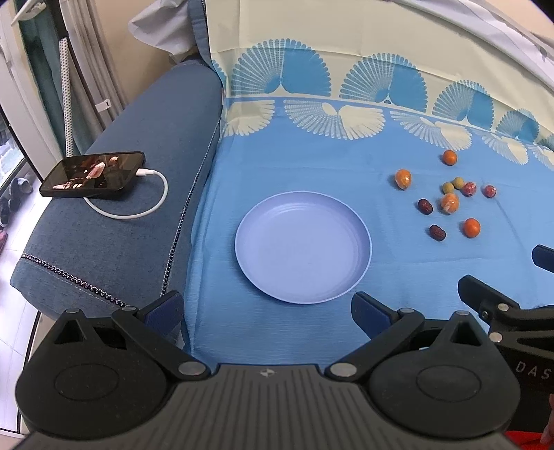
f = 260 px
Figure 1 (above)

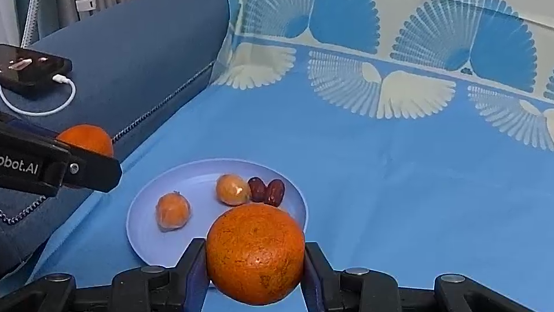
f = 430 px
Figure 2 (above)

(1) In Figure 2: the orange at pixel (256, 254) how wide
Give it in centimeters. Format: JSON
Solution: {"value_cm": 3.0}
